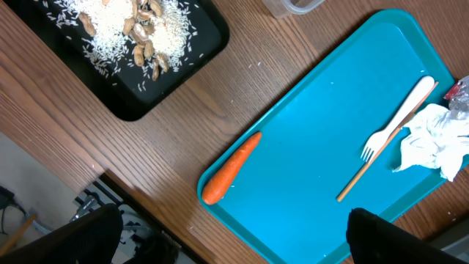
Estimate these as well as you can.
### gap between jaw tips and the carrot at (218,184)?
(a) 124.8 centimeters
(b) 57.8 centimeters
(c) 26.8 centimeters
(c) 26.8 centimeters

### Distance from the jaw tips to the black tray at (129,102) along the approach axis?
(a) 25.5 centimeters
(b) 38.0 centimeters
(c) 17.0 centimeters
(a) 25.5 centimeters

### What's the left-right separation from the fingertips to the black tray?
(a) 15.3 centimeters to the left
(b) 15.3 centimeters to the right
(a) 15.3 centimeters to the left

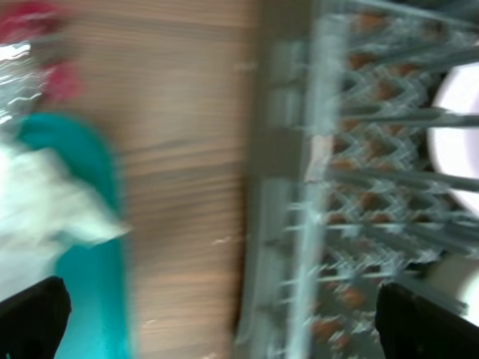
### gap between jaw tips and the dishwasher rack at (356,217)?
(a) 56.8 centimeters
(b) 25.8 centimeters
(b) 25.8 centimeters

